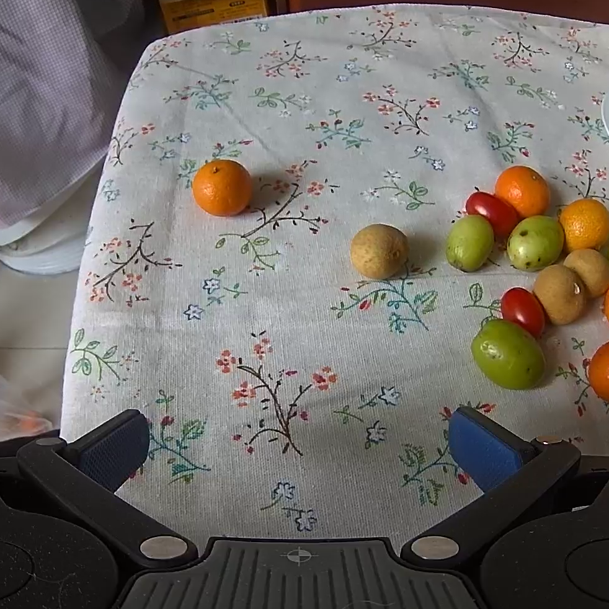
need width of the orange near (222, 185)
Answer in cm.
approx. 3.3 centimetres
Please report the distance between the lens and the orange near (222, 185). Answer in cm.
approx. 23.9 centimetres
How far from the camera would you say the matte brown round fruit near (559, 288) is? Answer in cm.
approx. 19.6 centimetres
